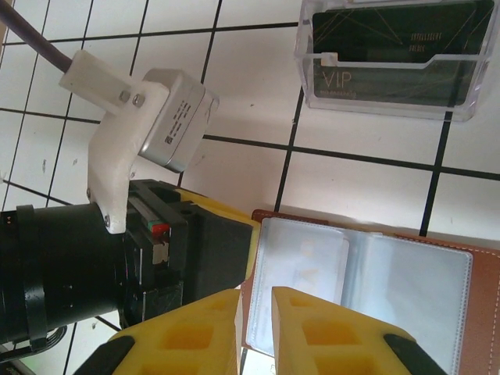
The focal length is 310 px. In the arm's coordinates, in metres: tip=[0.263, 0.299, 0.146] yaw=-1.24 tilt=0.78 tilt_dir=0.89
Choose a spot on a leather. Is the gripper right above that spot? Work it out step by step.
Leather: at (480, 358)
Going straight down, the gripper lands at: (344, 272)
Gap right in the image ≈ 0.069 m
Gap up in the image ≈ -0.046 m
Image right, in the arm's axes = (cos(yaw), sin(yaw)) = (cos(-1.24), sin(-1.24)) = (0.325, -0.946)
Image up, in the arm's axes = (-sin(yaw), cos(yaw)) = (0.946, 0.325)
Move = gap right · image right + gap up · image up = 0.069 · (0.325, -0.946) + (-0.046) · (0.946, 0.325) = (-0.021, -0.080) m
Goal = tip + move = (0.263, 0.299) + (-0.021, -0.080) = (0.242, 0.219) m
Distance to move = √((-0.021)² + (-0.080)²) = 0.083 m
Lined up (within 0.02 m)? 0.083 ≥ 0.02, so no
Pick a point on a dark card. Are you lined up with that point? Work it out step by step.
Dark card: at (405, 33)
Going straight down, the gripper lands at: (344, 272)
Gap right in the image ≈ 0.050 m
Gap up in the image ≈ 0.133 m
Image right, in the arm's axes = (cos(yaw), sin(yaw)) = (cos(-1.24), sin(-1.24)) = (0.325, -0.946)
Image up, in the arm's axes = (-sin(yaw), cos(yaw)) = (0.946, 0.325)
Move = gap right · image right + gap up · image up = 0.050 · (0.325, -0.946) + 0.133 · (0.946, 0.325) = (0.142, -0.004) m
Goal = tip + move = (0.263, 0.299) + (0.142, -0.004) = (0.405, 0.295) m
Distance to move = √(0.142² + (-0.004)²) = 0.142 m
Lined up (within 0.02 m)? 0.142 ≥ 0.02, so no
